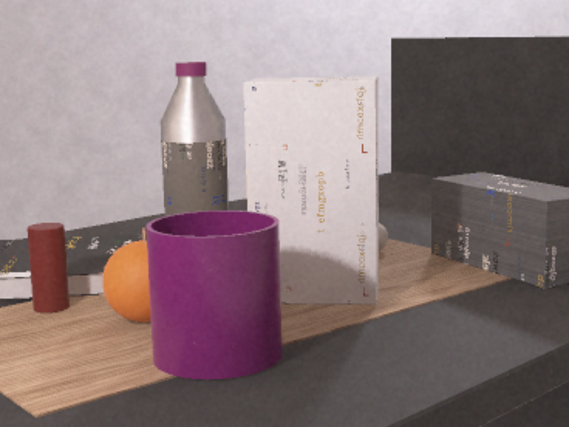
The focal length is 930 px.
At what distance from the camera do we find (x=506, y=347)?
633 mm

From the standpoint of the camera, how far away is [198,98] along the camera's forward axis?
2.953 ft

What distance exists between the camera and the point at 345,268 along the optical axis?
0.729 m

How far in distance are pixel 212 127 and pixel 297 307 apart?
242 mm

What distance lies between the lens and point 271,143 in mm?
717

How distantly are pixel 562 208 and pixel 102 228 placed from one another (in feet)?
1.719

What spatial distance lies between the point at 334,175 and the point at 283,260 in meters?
0.079

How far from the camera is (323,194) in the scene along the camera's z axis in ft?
2.360

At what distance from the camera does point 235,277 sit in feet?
1.892

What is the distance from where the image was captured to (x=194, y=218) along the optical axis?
64.8cm

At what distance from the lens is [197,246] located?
22.45 inches

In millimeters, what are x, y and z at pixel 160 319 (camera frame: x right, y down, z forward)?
(-79, 67, 595)

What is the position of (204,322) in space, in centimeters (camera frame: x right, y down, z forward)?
(-4.9, 6.7, 57.9)

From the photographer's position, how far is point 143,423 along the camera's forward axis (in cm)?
52.8

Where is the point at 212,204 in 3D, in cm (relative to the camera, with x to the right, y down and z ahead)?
(-7.0, -0.8, 91.2)
